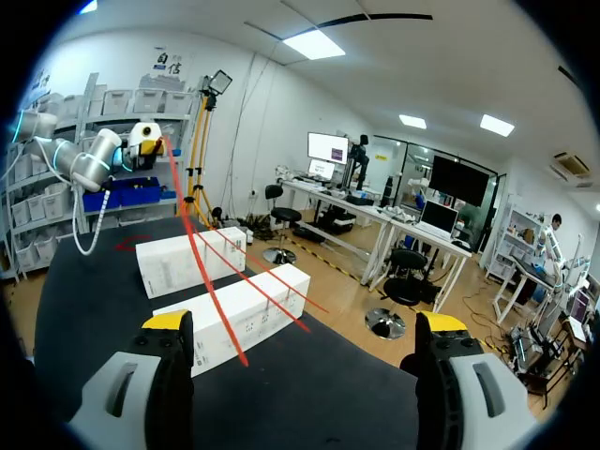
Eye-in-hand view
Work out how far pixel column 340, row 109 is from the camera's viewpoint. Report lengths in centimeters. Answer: 395.6 cm
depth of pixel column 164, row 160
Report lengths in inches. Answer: 55.2 in
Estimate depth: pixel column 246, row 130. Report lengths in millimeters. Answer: 2509 mm
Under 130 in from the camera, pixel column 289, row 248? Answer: yes
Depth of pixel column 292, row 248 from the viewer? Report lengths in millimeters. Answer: 2448 mm
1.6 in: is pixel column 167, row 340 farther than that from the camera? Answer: yes
